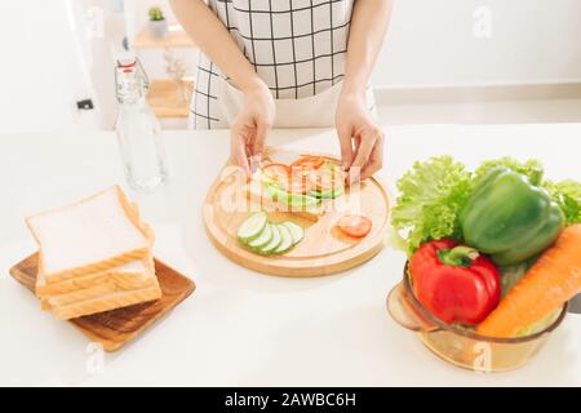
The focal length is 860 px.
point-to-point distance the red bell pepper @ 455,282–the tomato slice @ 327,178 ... 340 millimetres
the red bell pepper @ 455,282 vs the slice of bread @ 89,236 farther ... the slice of bread
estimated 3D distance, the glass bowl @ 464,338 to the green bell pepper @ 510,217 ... 132 millimetres
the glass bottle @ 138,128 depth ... 1166 millimetres
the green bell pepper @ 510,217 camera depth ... 849 millimetres
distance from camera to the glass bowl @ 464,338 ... 873 millimetres
